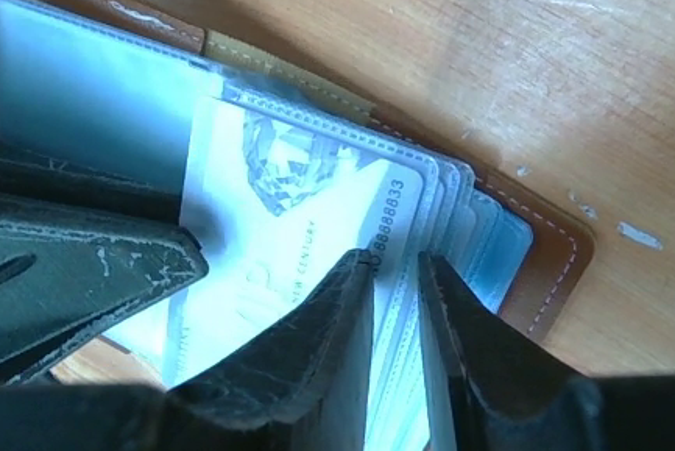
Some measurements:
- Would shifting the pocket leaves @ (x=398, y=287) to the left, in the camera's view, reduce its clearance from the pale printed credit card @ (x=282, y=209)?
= yes
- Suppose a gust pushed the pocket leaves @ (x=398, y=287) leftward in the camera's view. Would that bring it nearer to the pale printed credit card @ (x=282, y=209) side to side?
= yes
